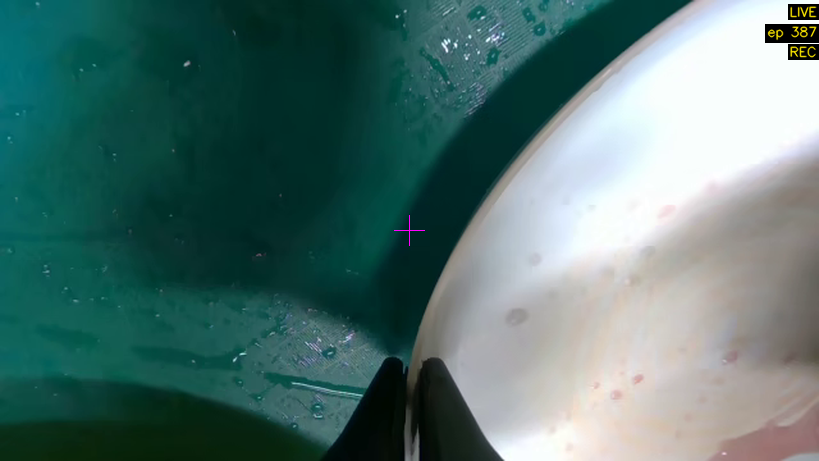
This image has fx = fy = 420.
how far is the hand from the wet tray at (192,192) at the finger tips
approximately 6.1 centimeters
